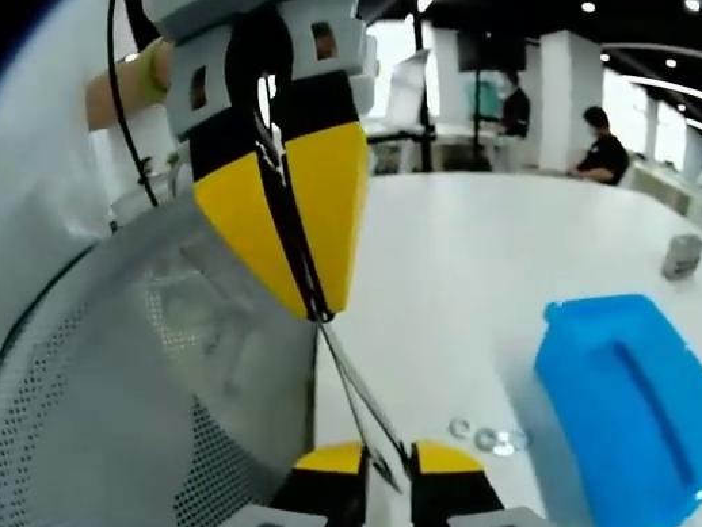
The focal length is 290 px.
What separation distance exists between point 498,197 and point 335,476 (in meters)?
0.575

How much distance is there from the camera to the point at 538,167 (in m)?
3.488

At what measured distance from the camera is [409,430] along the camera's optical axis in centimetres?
15.3

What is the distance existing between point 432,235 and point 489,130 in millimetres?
2073

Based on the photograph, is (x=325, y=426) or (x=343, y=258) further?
(x=325, y=426)

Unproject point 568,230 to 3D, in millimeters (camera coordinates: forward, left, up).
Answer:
(371, -349, 66)

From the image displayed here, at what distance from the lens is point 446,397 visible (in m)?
0.169

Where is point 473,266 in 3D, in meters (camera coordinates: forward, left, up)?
(0.306, -0.138, -0.001)

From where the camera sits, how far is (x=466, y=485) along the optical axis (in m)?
0.058

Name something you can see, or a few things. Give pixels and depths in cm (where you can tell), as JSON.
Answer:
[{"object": "blue container", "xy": [634, 409]}, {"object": "tweezers", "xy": [336, 358]}, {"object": "white table", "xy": [466, 268], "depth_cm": 30.2}]

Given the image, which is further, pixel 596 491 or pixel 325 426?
pixel 325 426

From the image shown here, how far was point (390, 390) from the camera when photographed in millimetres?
183

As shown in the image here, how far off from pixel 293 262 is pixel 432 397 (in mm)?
153

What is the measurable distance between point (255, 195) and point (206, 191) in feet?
0.057

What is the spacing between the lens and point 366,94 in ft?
0.243

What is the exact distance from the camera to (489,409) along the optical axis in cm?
15.4

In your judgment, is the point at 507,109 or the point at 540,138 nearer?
the point at 507,109

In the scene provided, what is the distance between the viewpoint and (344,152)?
0.066 meters
